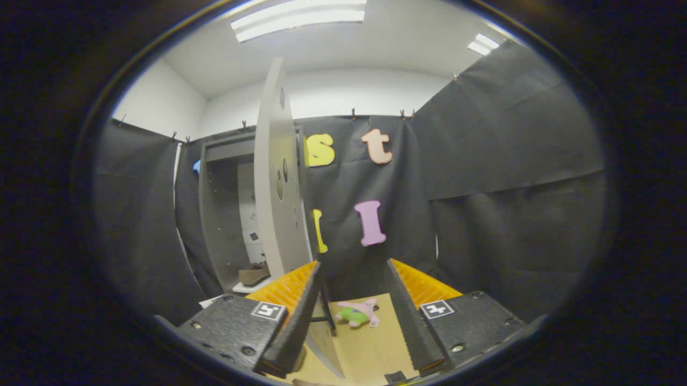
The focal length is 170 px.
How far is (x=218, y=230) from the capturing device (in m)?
0.51

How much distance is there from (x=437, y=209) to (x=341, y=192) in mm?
639

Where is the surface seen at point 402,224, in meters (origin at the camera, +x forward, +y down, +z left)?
(1.073, 0.225, -0.350)

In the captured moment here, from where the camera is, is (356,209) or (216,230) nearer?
(216,230)

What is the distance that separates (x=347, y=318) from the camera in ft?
1.94

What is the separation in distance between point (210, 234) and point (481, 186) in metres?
1.18

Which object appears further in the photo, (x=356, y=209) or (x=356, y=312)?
(x=356, y=209)

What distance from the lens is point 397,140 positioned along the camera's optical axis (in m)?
1.11

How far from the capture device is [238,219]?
694mm

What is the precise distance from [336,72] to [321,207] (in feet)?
6.04

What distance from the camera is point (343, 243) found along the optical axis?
1.04 metres

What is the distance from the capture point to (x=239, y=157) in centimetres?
52.9

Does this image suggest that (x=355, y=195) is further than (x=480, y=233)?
Yes

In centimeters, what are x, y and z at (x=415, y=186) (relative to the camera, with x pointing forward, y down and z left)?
(107.7, -6.0, -44.1)

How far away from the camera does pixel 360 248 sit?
105.4 centimetres

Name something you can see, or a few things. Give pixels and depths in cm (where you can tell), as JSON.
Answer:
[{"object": "tan floor", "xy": [376, 348]}, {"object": "brown shoe", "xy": [253, 275], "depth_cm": 55.4}, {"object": "grey shoe cabinet", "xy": [217, 215], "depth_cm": 52.7}]

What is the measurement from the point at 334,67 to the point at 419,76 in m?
1.12

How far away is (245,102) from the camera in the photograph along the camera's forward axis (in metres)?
1.45
